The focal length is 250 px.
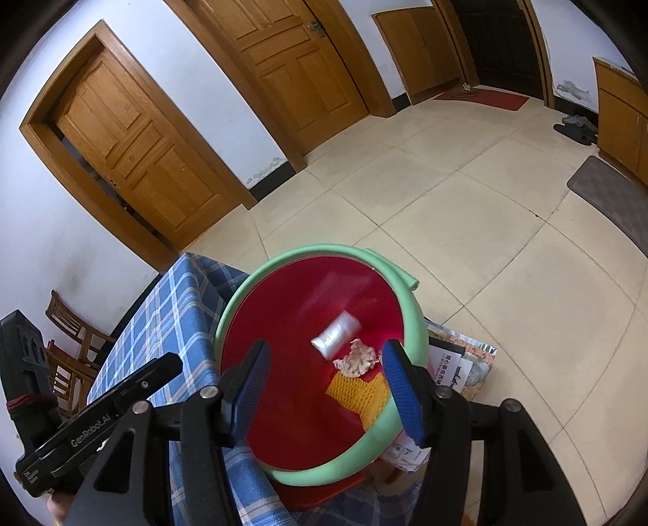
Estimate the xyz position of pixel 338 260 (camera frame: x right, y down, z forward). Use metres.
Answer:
(0.014, -0.022, 0.268)

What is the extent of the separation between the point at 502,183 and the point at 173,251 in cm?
241.0

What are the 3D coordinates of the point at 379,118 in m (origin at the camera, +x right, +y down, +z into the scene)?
(0.449, -1.336, 1.693)

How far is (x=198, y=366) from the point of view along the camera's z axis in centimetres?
22.8

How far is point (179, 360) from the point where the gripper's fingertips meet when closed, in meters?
0.117

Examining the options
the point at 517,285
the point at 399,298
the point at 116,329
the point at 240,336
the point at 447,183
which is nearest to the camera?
the point at 399,298

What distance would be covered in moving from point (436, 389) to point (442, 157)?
1345 mm

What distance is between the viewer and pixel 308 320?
1.202ft

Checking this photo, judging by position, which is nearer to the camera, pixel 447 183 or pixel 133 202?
pixel 447 183

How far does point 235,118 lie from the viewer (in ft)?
4.190

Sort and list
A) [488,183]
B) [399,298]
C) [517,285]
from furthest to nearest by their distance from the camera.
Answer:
[488,183], [517,285], [399,298]

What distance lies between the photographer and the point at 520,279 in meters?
0.600

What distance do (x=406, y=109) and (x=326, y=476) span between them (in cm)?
227.1

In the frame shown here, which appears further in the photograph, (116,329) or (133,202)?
(116,329)

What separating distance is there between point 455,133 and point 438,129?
0.486 ft

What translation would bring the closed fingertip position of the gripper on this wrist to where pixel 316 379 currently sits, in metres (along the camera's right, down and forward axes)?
(-0.016, 0.136, 0.285)

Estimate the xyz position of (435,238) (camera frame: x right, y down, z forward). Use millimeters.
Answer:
(407, -156, 847)

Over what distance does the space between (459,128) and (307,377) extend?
161.4 centimetres

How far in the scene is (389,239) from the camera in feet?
3.118

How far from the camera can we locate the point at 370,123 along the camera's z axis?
1711mm

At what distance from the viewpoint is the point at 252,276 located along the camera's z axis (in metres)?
0.300

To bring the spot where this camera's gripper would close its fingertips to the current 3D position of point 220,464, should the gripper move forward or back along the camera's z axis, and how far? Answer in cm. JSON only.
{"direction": "back", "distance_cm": 8.1}

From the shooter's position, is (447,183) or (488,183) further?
(447,183)

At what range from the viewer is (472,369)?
33.1cm

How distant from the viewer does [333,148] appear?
66.48 inches

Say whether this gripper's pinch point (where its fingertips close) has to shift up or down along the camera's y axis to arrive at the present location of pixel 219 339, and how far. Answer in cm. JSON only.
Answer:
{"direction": "down", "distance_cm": 3.6}

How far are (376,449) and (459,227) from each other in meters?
0.887
